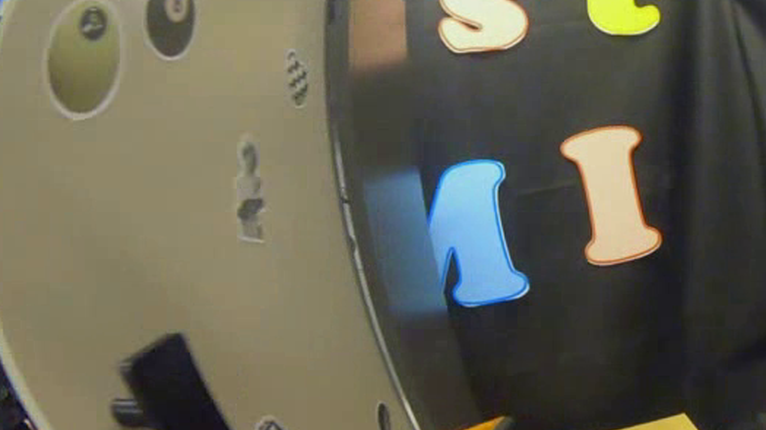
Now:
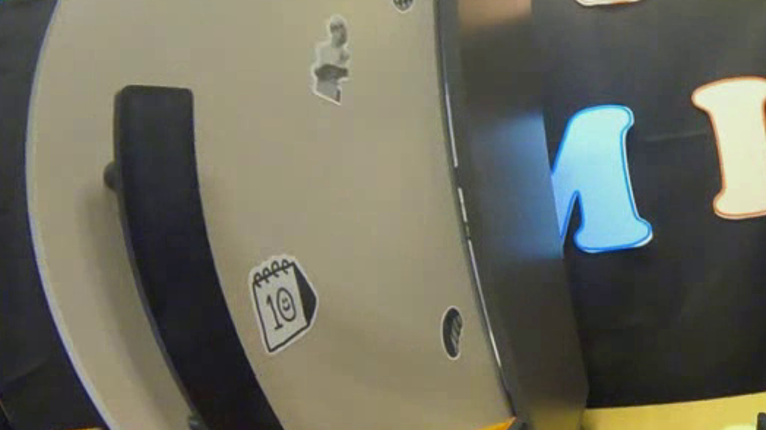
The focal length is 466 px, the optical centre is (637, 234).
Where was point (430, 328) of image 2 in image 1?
[369, 425]
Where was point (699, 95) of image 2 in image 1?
[568, 146]
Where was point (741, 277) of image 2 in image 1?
[614, 318]
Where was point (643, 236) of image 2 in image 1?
[520, 288]
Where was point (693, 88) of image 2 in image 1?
[562, 138]
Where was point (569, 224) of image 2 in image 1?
[448, 280]
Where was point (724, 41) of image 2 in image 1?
[593, 89]
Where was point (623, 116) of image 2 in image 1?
[495, 171]
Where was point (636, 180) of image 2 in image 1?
[510, 234]
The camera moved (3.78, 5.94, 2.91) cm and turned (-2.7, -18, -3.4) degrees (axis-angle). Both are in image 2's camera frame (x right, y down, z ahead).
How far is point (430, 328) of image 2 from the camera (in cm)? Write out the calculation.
In image 1: (369, 425)
Lens distortion: too large to triangulate
Depth ~ 30.0 cm
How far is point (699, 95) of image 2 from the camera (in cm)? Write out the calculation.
In image 1: (568, 146)
Lens distortion: too large to triangulate
Depth ~ 85.4 cm
